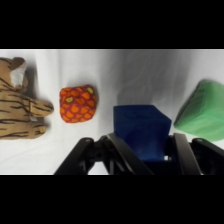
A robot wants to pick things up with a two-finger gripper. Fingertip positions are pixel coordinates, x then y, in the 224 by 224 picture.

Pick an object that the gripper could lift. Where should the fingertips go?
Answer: [[54, 105], [103, 104]]

